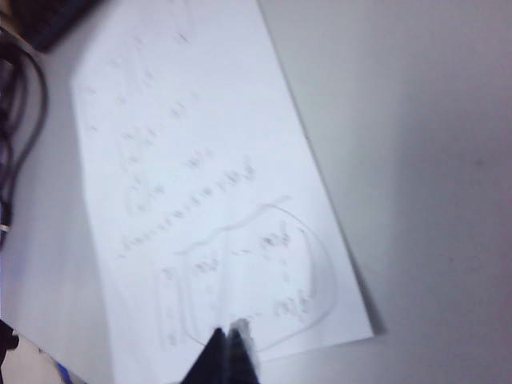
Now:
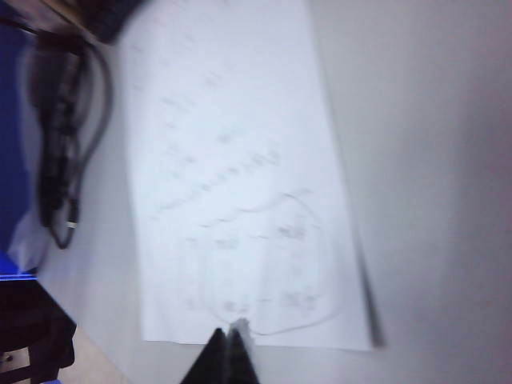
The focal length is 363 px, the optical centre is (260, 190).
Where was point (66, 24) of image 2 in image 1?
[2, 34]
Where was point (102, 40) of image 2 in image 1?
[38, 49]
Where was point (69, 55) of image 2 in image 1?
[4, 62]
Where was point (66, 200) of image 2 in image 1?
[0, 203]
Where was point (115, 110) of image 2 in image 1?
[51, 115]
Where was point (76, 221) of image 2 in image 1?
[9, 225]
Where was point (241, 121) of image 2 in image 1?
[166, 119]
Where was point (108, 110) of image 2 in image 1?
[44, 115]
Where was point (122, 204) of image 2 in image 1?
[57, 203]
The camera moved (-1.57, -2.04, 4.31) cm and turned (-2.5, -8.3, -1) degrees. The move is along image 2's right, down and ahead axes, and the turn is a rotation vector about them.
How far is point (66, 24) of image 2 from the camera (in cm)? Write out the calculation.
Match in image 1: (2, 34)
Lens distortion: small
Without the rotation = (2, 34) rotated by (2.5, 8.3, 1) degrees = (73, 25)
Shift in x = 73 - 66 = 7 px, too small to triangulate
Depth by eye ≈ 42.9 cm
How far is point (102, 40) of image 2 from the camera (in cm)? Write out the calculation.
Match in image 1: (38, 49)
Lens distortion: small
Without the rotation = (38, 49) rotated by (2.5, 8.3, 1) degrees = (104, 38)
Shift in x = 104 - 102 = 2 px, too small to triangulate
Depth by eye ≈ 37.9 cm
